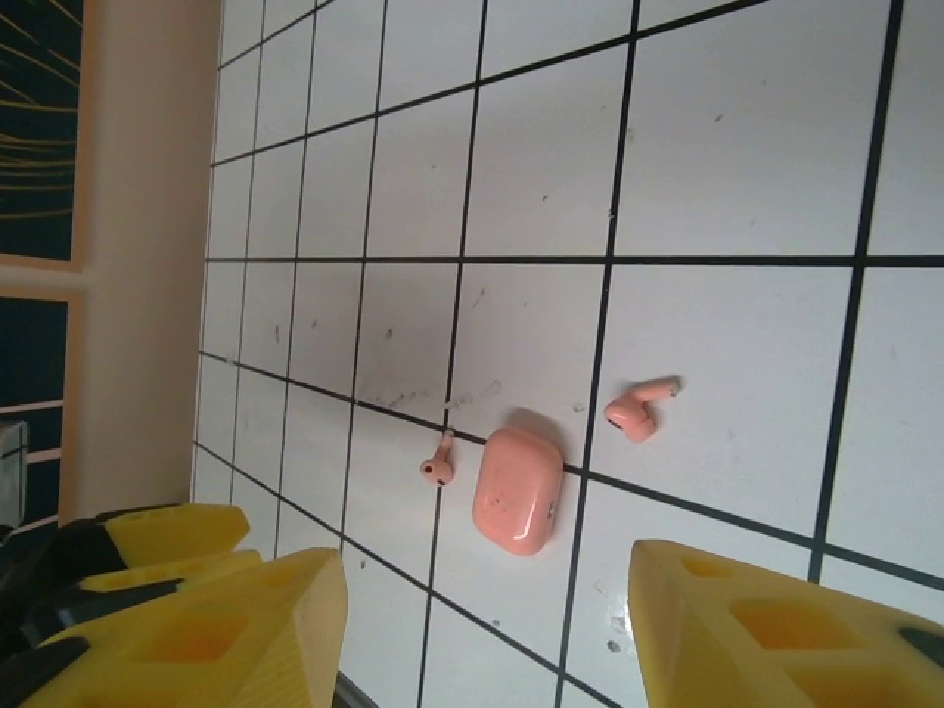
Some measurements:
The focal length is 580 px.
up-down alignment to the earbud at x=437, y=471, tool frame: 131 millimeters down
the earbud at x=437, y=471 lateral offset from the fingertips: 22 millimeters left
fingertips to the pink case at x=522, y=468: 187 millimeters
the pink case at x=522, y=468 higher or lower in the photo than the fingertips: higher
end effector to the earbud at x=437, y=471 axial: 199 millimeters
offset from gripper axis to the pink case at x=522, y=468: 22 millimeters right and 98 millimeters down
